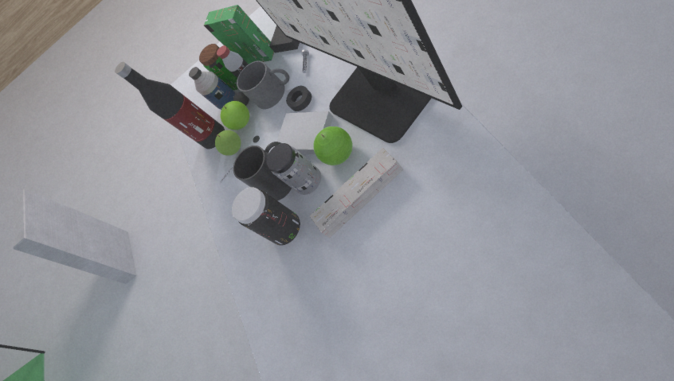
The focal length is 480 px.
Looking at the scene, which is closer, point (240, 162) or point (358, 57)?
point (358, 57)

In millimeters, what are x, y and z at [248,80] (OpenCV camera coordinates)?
(-224, -280, 1215)

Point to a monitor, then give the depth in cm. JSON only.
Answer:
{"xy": [375, 49], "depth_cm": 81.1}

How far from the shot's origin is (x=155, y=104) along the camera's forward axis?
1094 mm

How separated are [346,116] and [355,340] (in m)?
0.481

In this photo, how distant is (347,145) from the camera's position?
97.4 cm

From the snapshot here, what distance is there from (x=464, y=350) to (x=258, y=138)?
69.4 cm

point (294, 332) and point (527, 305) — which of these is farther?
point (294, 332)

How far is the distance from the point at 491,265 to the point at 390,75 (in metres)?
0.379

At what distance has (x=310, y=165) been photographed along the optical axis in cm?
98.8

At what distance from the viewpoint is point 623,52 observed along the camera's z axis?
4.878 feet

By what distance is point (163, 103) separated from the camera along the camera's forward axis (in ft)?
3.595

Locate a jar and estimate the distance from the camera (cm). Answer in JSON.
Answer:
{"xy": [265, 216], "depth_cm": 90.4}

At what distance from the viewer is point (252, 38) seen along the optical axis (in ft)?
3.992

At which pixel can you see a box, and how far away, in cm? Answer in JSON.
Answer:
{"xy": [303, 130], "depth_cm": 108.2}

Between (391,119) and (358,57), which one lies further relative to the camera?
(391,119)

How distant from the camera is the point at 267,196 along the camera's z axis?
3.005 feet

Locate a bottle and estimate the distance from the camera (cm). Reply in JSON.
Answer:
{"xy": [212, 87], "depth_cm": 120.5}

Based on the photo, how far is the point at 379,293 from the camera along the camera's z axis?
85.3cm

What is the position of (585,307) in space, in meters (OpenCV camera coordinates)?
(0.361, 0.170, 0.691)

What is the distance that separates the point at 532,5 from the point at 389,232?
4.171 ft
